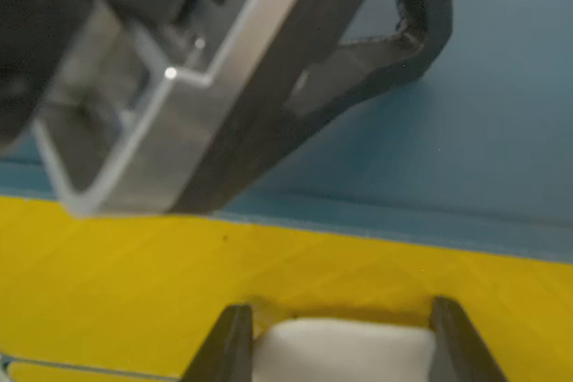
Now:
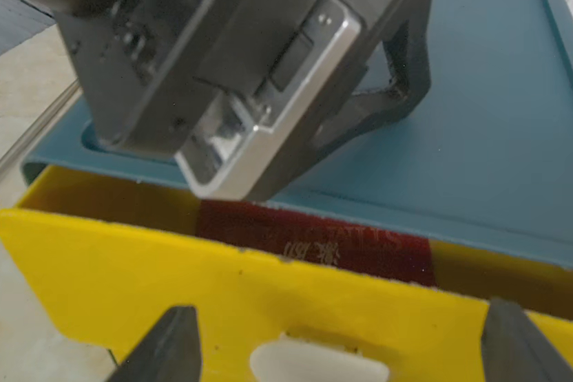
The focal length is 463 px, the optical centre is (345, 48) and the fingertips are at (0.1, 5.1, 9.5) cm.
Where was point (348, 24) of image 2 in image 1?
out of view
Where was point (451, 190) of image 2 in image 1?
[498, 178]
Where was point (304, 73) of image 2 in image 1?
out of view
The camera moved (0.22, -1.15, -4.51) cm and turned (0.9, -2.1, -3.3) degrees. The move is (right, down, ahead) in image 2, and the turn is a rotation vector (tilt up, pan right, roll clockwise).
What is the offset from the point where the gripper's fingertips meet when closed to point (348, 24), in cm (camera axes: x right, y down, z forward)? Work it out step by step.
Same point in image 1: out of view, so can't triangulate
Depth ~ 9.0 cm
Right of the camera = (x - centre x) * depth / focal length = (348 - 345) * 9.0 / 463 = 0.1 cm
Down from the camera = (y - centre y) * depth / focal length = (24 - 48) * 9.0 / 463 = -0.5 cm
Offset = (right, down, depth) - fingertips = (0.1, -0.5, 9.0) - (0.1, 5.1, 9.5) = (0.0, -5.6, -0.5) cm
Would closing now pinch that exact spot? no
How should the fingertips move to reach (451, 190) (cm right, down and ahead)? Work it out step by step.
Same point in image 1: (498, 178)
Lens distortion: small
Corrected for the turn = (498, 178) rotated by (-0.9, 2.1, 3.3) degrees = (510, 197)
Disparity in x = 510 - 451 = 59 px
Pixels from centre = 510 - 345 = 165 px
Depth = (focal length * move right - pixels from centre * move ahead) / disparity = (463 * 0.22 - 165 * (-4.51)) / 59 = (101.86 - (-744.15)) / 59 = 846.01 / 59 = 14.3 cm
Right of the camera ~ 3.3 cm
Down from the camera ~ 4.1 cm
Offset = (right, down, depth) - fingertips = (3.3, 4.1, 14.3) - (0.1, 5.1, 9.5) = (3.2, -1.0, 4.8) cm
Would closing now pinch that exact spot? no
